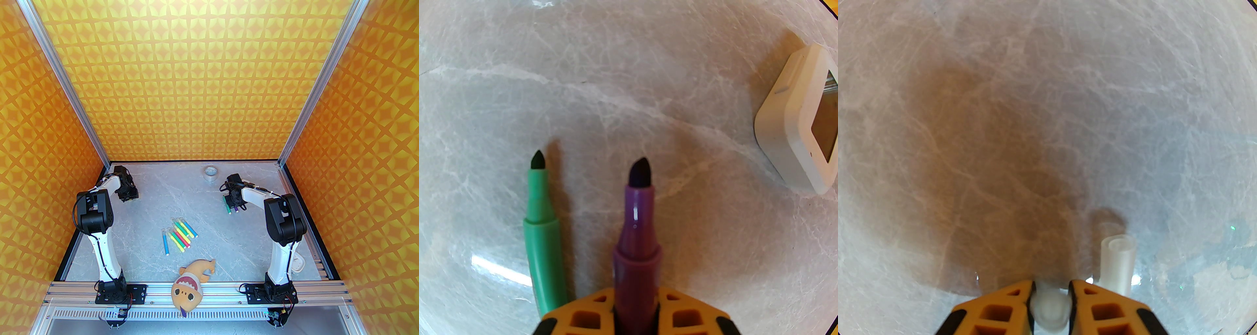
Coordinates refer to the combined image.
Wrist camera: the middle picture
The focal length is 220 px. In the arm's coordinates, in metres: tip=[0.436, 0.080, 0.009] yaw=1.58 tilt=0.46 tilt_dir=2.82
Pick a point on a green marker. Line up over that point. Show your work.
Green marker: pixel (541, 229)
Spot straight below the gripper: (635, 289)
Offset right in the picture: about -0.037 m
Offset up in the picture: about 0.031 m
Picture right, in the arm's axes = (cos(yaw), sin(yaw)) = (cos(1.58), sin(1.58)) = (-0.009, 1.000)
Picture up, in the arm's axes = (-sin(yaw), cos(yaw)) = (-1.000, -0.009)
Move = offset right * picture right + offset up * picture up = -0.037 * (-0.009, 1.000) + 0.031 * (-1.000, -0.009) = (-0.031, -0.037) m
Target = tip + move = (0.436, 0.080) + (-0.031, -0.037) = (0.405, 0.043) m
Length of the move = sqrt((-0.031)^2 + (-0.037)^2) = 0.048 m
Lined up before moving (within 0.02 m)? 0.048 >= 0.02, so no
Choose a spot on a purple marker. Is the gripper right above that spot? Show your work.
Purple marker: pixel (638, 209)
Spot straight below the gripper: (635, 289)
Offset right in the picture: about -0.005 m
Offset up in the picture: about 0.042 m
Picture right, in the arm's axes = (cos(yaw), sin(yaw)) = (cos(1.58), sin(1.58)) = (-0.009, 1.000)
Picture up, in the arm's axes = (-sin(yaw), cos(yaw)) = (-1.000, -0.009)
Move = offset right * picture right + offset up * picture up = -0.005 * (-0.009, 1.000) + 0.042 * (-1.000, -0.009) = (-0.042, -0.005) m
Target = tip + move = (0.436, 0.080) + (-0.042, -0.005) = (0.394, 0.075) m
Length of the move = sqrt((-0.042)^2 + (-0.005)^2) = 0.042 m
Lined up (within 0.02 m)? 0.042 >= 0.02, so no
